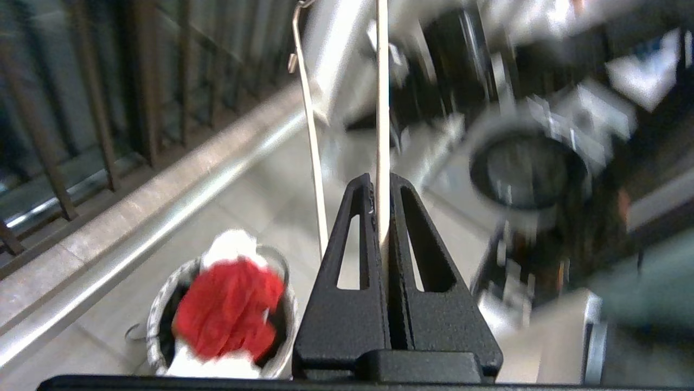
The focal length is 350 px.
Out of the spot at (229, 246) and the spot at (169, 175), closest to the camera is the spot at (229, 246).
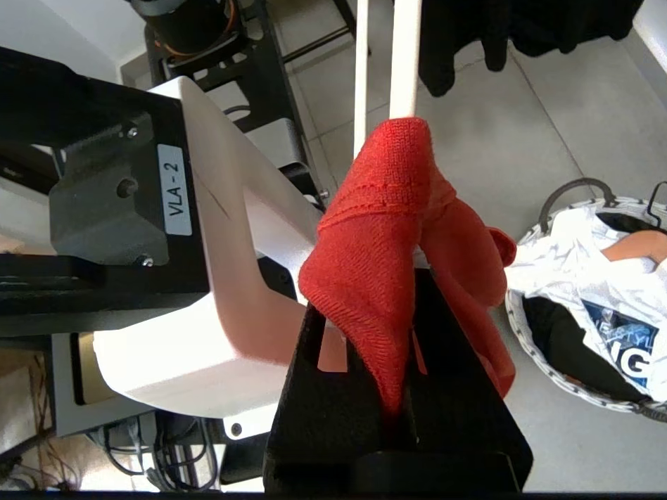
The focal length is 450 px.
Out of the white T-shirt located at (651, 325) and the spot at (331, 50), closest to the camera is the white T-shirt located at (651, 325).
